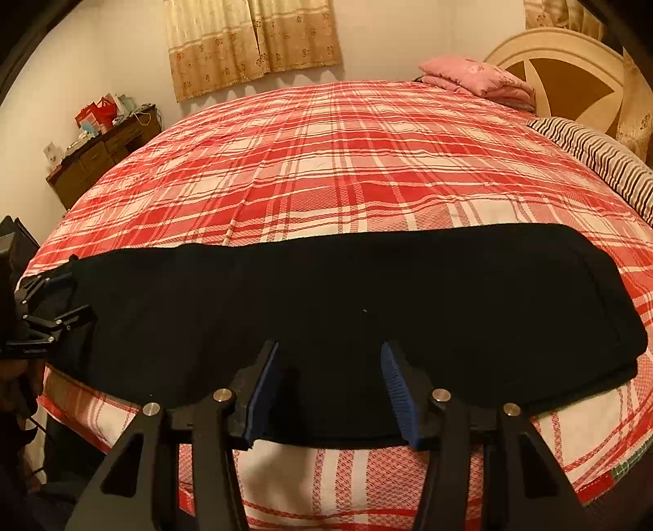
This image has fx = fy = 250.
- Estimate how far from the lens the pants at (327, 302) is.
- 14.9 centimetres
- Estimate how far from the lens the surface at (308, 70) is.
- 159.0 centimetres
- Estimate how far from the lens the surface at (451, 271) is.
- 14.6 centimetres
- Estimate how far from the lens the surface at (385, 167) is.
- 28.5 centimetres
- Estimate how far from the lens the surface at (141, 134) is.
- 154.1 centimetres
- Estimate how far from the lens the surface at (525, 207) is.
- 17.9 centimetres
